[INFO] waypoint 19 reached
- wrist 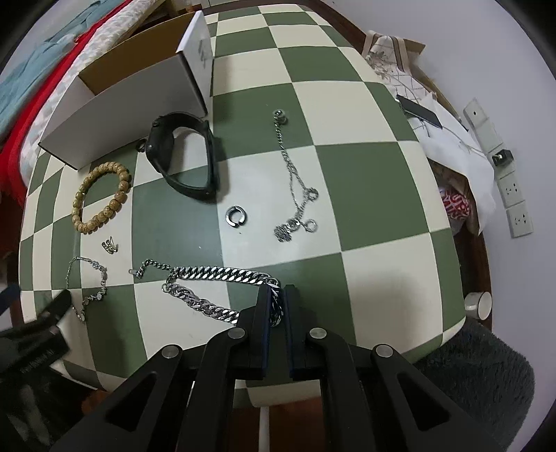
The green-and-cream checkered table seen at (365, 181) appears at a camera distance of 138 millimetres.
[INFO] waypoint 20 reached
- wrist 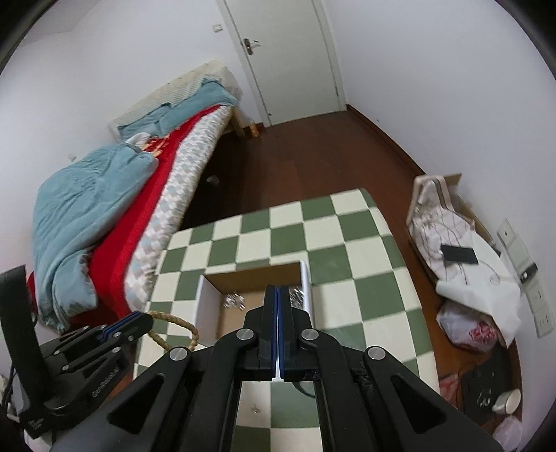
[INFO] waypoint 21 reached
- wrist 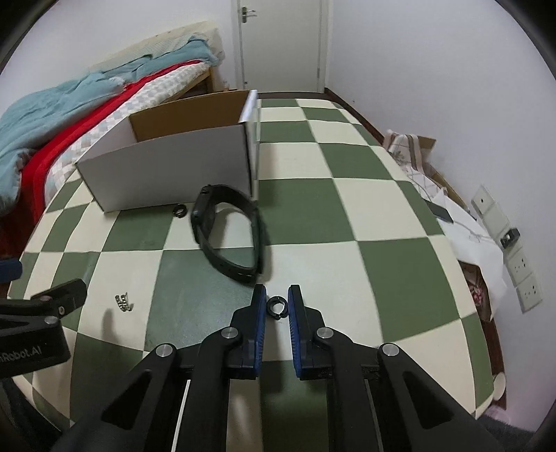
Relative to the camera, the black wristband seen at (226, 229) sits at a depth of 162 millimetres.
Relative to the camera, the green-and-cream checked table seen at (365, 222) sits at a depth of 165 millimetres.
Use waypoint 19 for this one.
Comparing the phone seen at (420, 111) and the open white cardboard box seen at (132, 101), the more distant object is the phone.
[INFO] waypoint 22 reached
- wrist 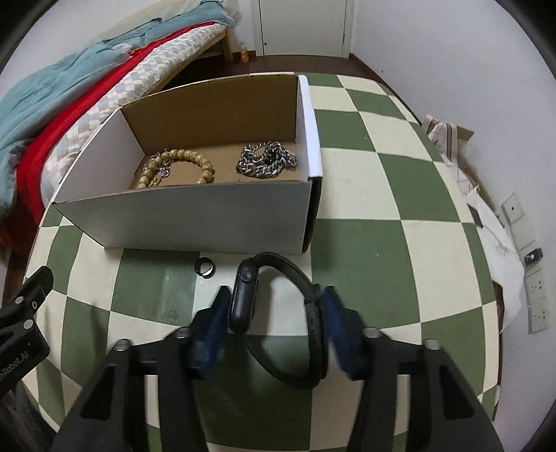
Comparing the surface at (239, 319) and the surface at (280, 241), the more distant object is the surface at (280, 241).
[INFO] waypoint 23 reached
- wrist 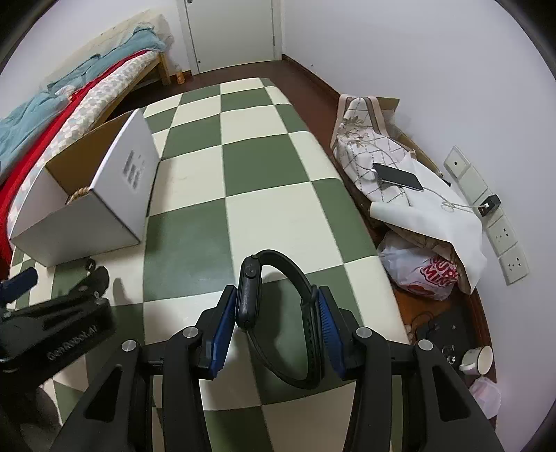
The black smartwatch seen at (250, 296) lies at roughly 95 millimetres from the camera.
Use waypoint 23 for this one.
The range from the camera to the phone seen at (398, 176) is 495 millimetres.
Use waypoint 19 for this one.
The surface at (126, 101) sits 107 millimetres from the camera.
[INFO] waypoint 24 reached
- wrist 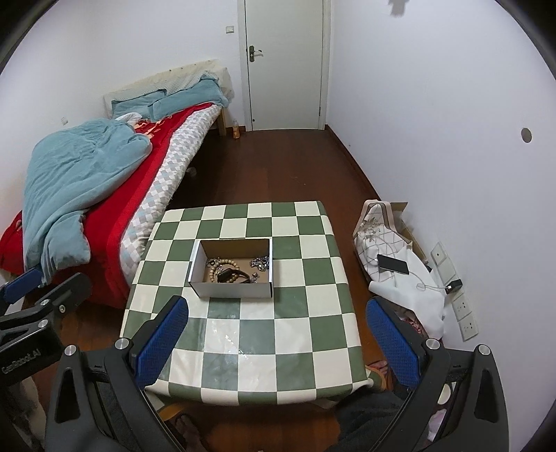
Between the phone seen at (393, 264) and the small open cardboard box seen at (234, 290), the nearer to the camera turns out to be the small open cardboard box.
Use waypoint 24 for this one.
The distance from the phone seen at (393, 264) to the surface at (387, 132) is 802 millimetres.
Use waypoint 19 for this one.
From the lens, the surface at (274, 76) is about 162 millimetres away.
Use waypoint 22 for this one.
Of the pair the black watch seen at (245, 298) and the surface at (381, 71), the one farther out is the surface at (381, 71).
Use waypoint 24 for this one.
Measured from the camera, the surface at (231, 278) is 492 millimetres away.
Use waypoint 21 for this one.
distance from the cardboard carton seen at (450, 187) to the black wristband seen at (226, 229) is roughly 817 millimetres
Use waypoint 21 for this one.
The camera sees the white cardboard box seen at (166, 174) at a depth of 154 millimetres.
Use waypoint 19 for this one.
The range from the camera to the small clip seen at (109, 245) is 135 millimetres.
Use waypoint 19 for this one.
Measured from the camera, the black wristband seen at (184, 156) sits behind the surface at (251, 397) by 35 millimetres.
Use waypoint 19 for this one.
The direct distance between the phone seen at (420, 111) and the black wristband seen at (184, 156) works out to 612 millimetres.
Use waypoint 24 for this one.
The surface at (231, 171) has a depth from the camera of 1640 millimetres.
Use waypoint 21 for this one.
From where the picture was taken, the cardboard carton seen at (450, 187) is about 583 millimetres away.
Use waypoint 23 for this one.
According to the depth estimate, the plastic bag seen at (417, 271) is 446 millimetres from the camera.
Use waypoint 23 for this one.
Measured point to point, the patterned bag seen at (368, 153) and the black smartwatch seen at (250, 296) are 580 millimetres apart.
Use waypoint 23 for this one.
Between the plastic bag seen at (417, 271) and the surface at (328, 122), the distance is 874 millimetres.
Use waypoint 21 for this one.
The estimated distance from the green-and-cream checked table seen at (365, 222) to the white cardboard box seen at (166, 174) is 167 millimetres.
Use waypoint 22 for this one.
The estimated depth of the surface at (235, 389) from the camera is 99 millimetres.
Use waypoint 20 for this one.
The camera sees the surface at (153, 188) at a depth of 728 millimetres.
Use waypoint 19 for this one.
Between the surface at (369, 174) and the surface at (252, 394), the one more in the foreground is the surface at (252, 394).
